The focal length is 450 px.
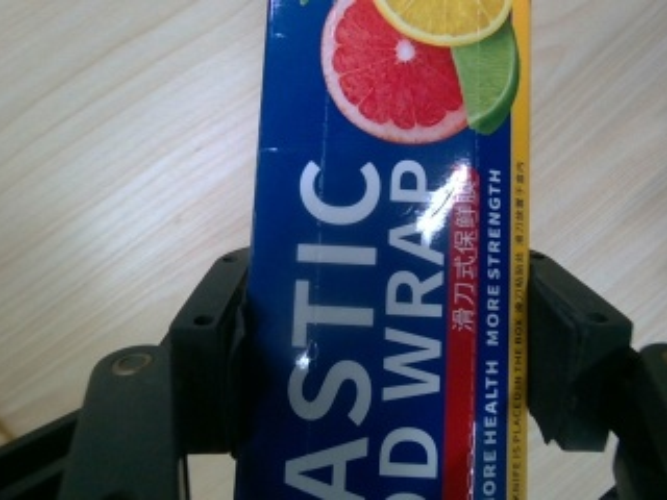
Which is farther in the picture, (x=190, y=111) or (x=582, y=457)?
(x=582, y=457)

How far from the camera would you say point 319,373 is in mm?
81

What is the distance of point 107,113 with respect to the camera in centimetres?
21.8

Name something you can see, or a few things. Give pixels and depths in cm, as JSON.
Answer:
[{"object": "box", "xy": [392, 259], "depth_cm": 8.3}]

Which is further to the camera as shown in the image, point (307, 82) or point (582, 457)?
point (582, 457)

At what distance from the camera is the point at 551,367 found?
78 millimetres

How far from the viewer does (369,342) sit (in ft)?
0.268

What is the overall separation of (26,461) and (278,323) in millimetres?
41

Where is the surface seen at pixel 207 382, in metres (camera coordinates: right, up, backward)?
(-0.020, -0.021, -0.072)

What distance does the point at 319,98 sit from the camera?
0.087 m

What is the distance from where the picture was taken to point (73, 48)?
21.3cm

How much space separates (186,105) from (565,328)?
20.5 centimetres

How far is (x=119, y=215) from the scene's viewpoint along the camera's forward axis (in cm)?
22.4

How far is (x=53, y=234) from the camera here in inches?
8.64

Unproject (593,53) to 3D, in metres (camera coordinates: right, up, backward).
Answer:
(0.147, 0.112, -0.255)

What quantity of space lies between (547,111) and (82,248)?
0.258 metres

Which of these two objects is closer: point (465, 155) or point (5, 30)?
point (465, 155)

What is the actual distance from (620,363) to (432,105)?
2.18 inches
